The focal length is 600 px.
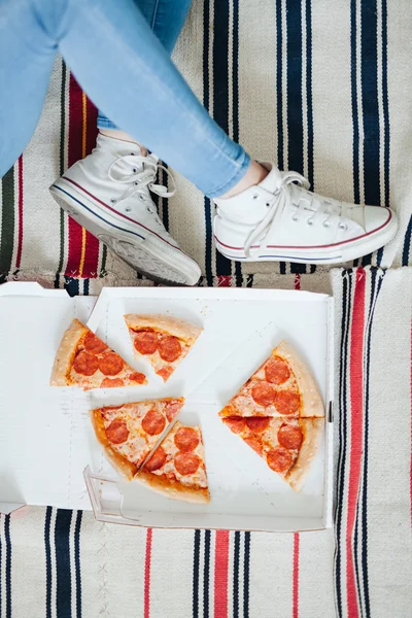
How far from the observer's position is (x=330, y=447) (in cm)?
110

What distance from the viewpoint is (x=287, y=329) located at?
1187 millimetres

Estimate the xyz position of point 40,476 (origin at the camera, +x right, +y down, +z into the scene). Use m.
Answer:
(-0.33, 0.34, 1.20)

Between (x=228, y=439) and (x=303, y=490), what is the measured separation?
0.57 ft

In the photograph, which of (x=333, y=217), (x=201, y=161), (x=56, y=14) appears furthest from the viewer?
(x=333, y=217)

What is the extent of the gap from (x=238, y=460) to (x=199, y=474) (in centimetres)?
8

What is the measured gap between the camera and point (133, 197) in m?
1.20

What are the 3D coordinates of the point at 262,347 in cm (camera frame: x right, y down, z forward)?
(11, 8, 119)

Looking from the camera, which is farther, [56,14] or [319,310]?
[319,310]

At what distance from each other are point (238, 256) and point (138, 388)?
0.33 m

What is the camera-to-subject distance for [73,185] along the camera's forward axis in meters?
1.17

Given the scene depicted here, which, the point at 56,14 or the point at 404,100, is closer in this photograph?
the point at 56,14

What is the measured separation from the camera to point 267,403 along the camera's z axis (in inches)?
45.9

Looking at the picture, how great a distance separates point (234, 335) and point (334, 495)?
0.38m

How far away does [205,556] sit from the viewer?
4.09ft

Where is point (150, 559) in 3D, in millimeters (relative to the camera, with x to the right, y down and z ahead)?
(-116, 528, 1260)

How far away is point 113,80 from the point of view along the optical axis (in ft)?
2.19

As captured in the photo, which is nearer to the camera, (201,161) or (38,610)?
(201,161)

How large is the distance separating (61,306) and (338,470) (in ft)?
2.16

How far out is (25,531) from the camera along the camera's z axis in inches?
50.1

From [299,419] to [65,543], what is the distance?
22.1 inches

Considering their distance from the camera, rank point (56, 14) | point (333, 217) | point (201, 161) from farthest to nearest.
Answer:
point (333, 217) > point (201, 161) > point (56, 14)

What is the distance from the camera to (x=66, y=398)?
1.21 metres
